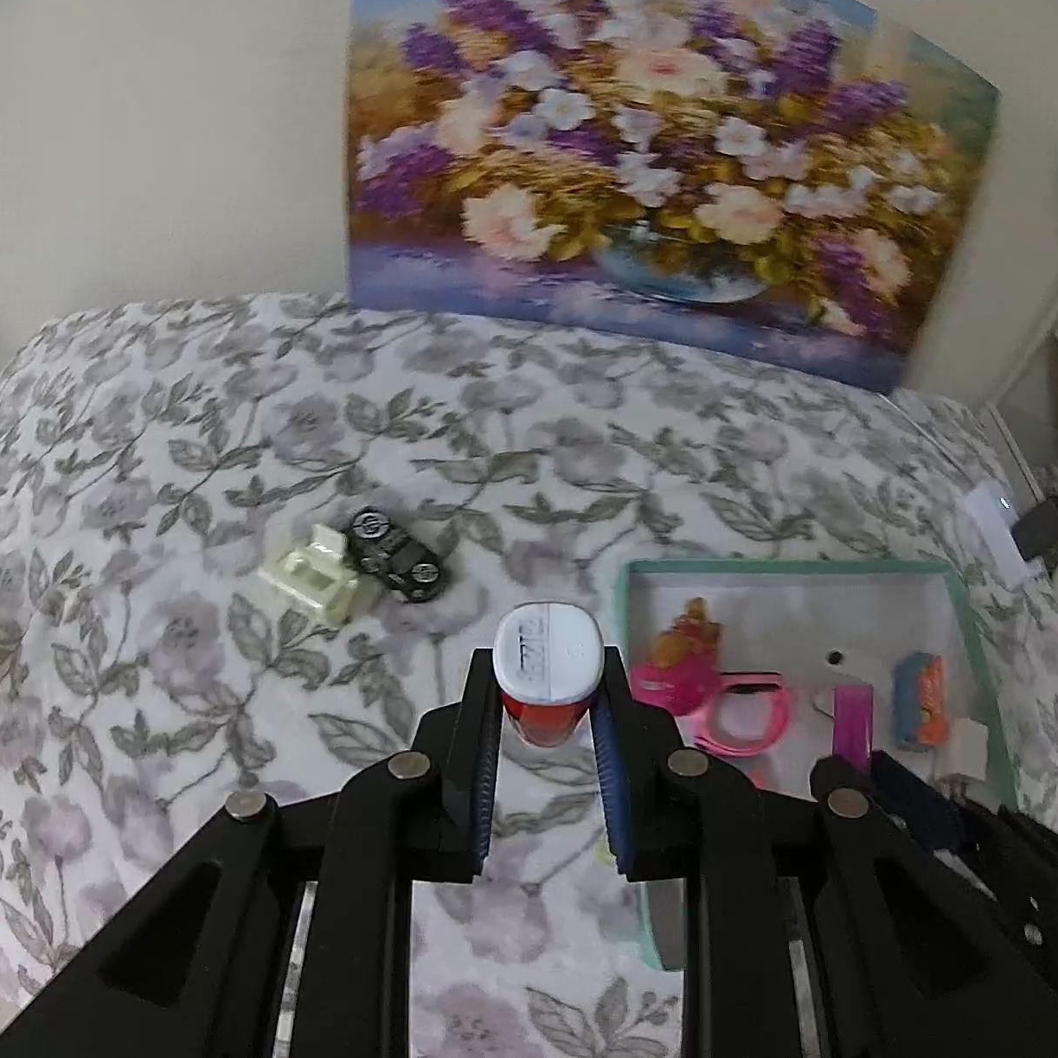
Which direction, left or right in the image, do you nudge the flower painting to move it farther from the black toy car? right
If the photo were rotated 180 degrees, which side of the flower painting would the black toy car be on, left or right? right
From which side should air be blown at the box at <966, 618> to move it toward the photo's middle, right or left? right
